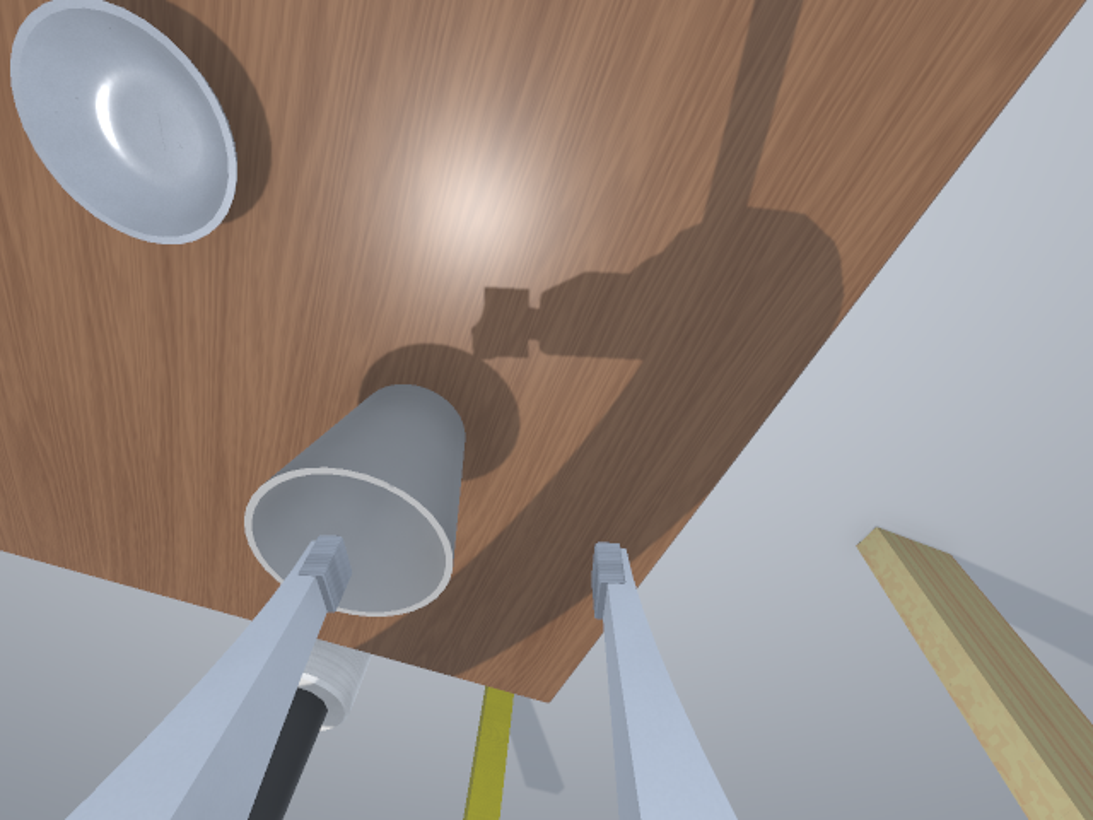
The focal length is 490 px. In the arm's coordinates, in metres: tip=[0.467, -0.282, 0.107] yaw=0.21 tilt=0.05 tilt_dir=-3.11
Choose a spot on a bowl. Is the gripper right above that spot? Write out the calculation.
Bowl: at (123, 120)
Going straight down, the gripper lands at: (516, 373)
Error right in the picture ~ -0.158 m
Error up in the picture ~ 0.108 m
Picture right, in the arm's axes = (cos(yaw), sin(yaw)) = (cos(0.21), sin(0.21)) = (0.978, 0.208)
Picture up, in the arm's axes = (-sin(yaw), cos(yaw)) = (-0.208, 0.978)
Move = error right * picture right + error up * picture up = -0.158 * (0.978, 0.208) + 0.108 * (-0.208, 0.978) = (-0.177, 0.073) m
Target = tip + move = (0.467, -0.282) + (-0.177, 0.073) = (0.290, -0.209) m
Distance to move = sqrt((-0.177)**2 + 0.073**2) = 0.191 m
Lined up (within 0.02 m)? 0.191 >= 0.02, so no
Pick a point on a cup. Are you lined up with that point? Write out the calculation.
Cup: at (369, 518)
Going straight down, the gripper lands at: (516, 373)
Error right in the picture ~ -0.073 m
Error up in the picture ~ -0.068 m
Picture right, in the arm's axes = (cos(yaw), sin(yaw)) = (cos(0.21), sin(0.21)) = (0.978, 0.208)
Picture up, in the arm's axes = (-sin(yaw), cos(yaw)) = (-0.208, 0.978)
Move = error right * picture right + error up * picture up = -0.073 * (0.978, 0.208) + (-0.068) * (-0.208, 0.978) = (-0.057, -0.082) m
Target = tip + move = (0.467, -0.282) + (-0.057, -0.082) = (0.410, -0.364) m
Distance to move = sqrt((-0.057)**2 + (-0.082)**2) = 0.100 m
Lined up (within 0.02 m)? 0.100 >= 0.02, so no
